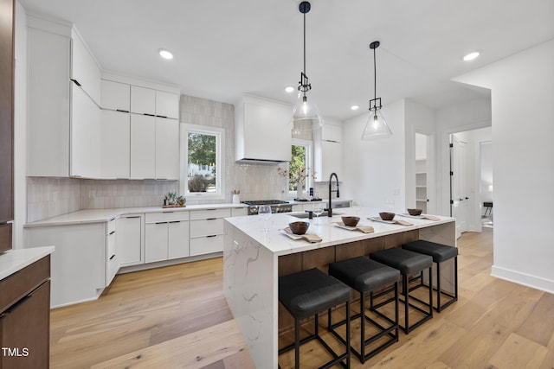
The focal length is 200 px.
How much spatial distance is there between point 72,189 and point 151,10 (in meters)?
2.40

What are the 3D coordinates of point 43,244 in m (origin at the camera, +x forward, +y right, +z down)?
(1.96, -2.23, 0.58)

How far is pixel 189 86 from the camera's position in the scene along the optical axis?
3.28 metres

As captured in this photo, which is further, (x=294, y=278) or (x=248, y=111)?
(x=248, y=111)

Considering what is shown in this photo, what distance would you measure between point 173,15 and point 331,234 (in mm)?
2408

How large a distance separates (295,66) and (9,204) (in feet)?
9.45

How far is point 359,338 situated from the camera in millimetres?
1610

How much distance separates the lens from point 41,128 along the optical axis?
200 centimetres

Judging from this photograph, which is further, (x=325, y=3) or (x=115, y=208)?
(x=115, y=208)

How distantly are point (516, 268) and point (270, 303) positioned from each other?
130 inches

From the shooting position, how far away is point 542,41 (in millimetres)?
2285

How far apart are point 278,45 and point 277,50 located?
9cm

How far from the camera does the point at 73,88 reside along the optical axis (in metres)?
2.12

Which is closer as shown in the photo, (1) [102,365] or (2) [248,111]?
(1) [102,365]

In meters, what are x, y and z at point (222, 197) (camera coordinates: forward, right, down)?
(3.87, -1.04, 0.25)

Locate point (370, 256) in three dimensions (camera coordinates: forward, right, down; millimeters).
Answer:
(1895, 869, 665)

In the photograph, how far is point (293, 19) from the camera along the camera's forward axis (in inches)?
76.7

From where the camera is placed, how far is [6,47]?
3.40 feet

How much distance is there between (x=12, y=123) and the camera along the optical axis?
3.55ft

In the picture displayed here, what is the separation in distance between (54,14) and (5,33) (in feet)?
4.62

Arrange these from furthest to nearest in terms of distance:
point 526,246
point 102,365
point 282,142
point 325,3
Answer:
1. point 282,142
2. point 526,246
3. point 325,3
4. point 102,365

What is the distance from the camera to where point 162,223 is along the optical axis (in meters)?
2.95

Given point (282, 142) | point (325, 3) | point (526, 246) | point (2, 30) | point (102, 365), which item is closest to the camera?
point (2, 30)
